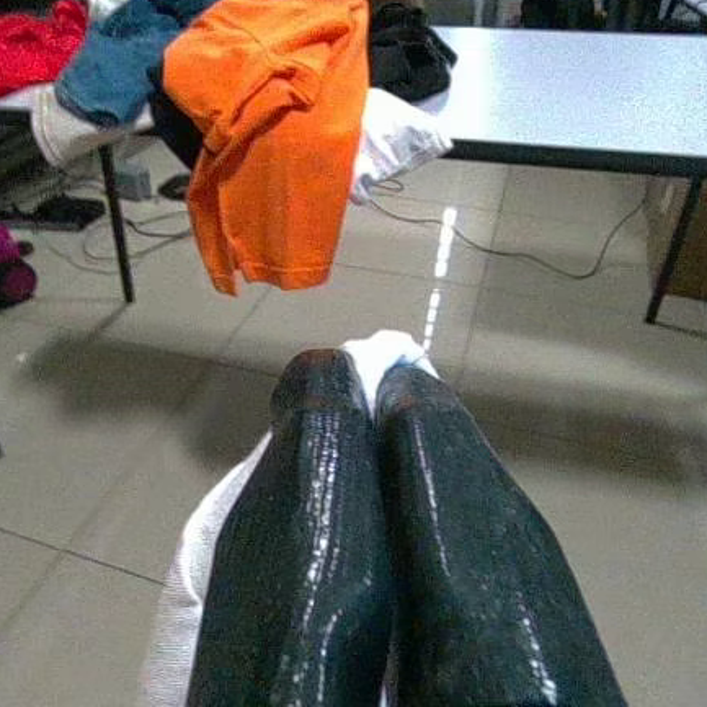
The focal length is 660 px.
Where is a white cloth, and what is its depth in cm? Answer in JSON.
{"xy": [402, 136], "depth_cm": 70.3}
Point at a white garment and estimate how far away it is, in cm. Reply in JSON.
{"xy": [399, 346], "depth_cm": 9.8}
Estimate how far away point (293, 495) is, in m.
0.066
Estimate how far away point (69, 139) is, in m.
0.741
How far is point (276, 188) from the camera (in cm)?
70.6
